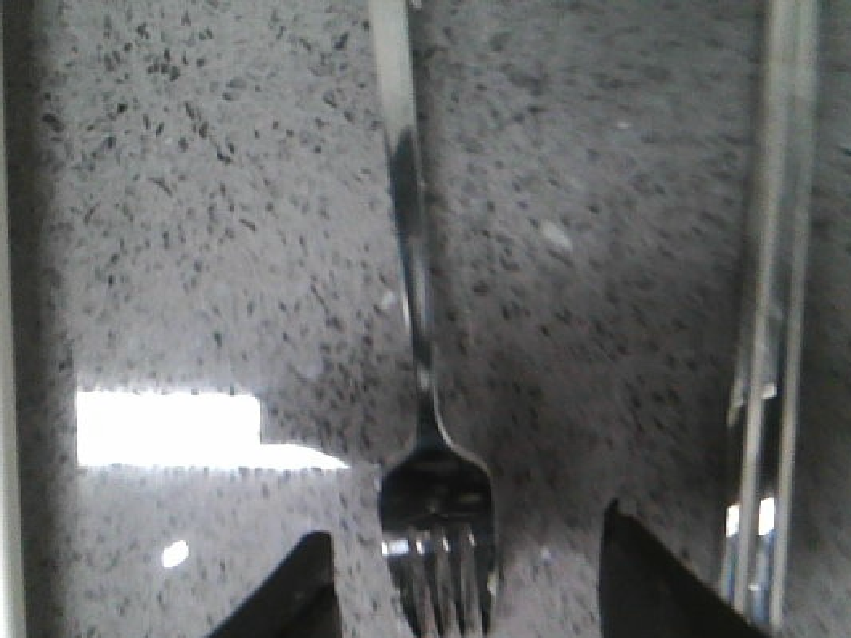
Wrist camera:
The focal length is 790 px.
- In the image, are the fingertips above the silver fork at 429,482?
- No.
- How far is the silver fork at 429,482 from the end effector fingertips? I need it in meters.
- 0.053 m away.
